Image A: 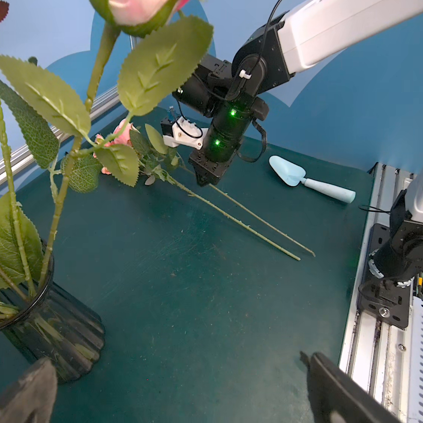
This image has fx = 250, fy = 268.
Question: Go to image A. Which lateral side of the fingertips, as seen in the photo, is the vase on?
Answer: left

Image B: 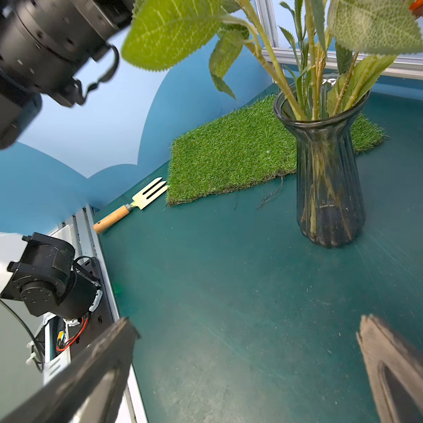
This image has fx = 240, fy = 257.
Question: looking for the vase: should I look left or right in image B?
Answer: right

